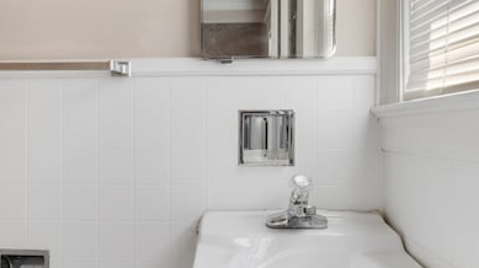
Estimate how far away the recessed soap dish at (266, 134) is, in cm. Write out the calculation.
Opposite edges: (266, 110), (266, 165)
Actual size ≈ 14.9 cm
Size in the image = 165 - 110 = 55 px
Focal length ≈ 440 px
Depth = focal length × actual size / size in the image = 440 × 14.9 / 55 = 119.2 cm
